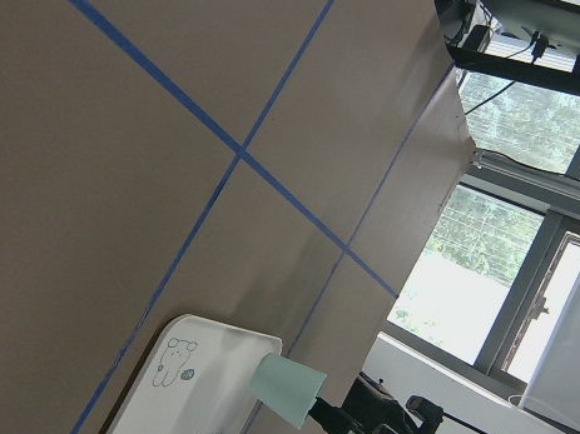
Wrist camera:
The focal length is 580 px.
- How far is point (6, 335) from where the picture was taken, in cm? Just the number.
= 50.6
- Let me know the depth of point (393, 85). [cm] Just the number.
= 91.6
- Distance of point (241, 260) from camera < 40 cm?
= no
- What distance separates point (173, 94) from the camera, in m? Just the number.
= 0.548
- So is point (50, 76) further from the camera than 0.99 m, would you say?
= no
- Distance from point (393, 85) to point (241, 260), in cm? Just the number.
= 38.3
